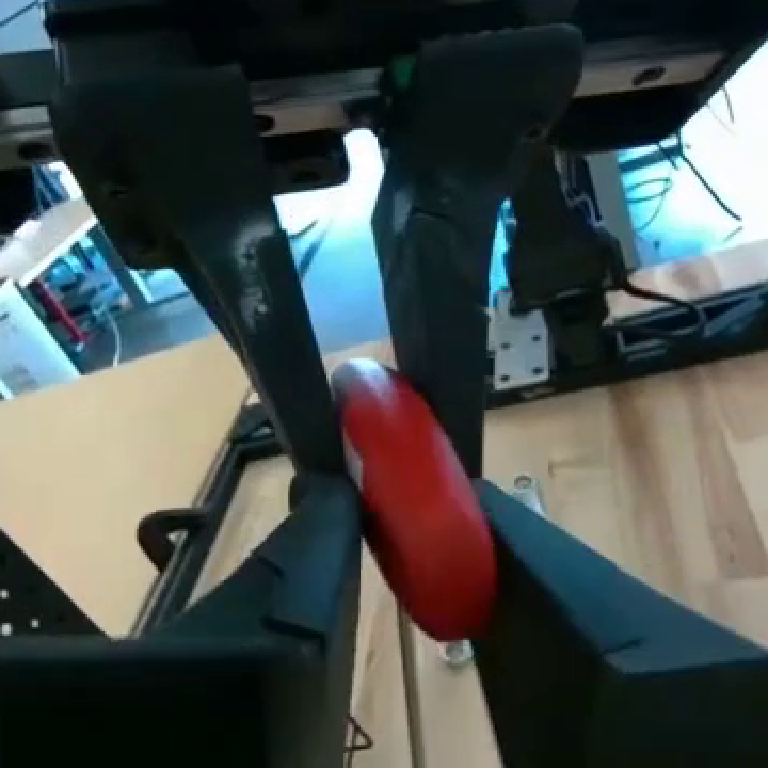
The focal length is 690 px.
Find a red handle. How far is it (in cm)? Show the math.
Position in the image: (425, 525)
Opposite edges: (367, 516), (466, 476)
Size in the image = √((466 − 367)² + (516 − 476)²) = 107 px
Physical size ≈ 1.4 cm
Distance = focal length × physical size ÷ size in the image = 690 × 1.4 ÷ 107 = 9.0 cm
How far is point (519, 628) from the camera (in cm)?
7.4
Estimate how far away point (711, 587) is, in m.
0.421
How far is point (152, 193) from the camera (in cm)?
11.2
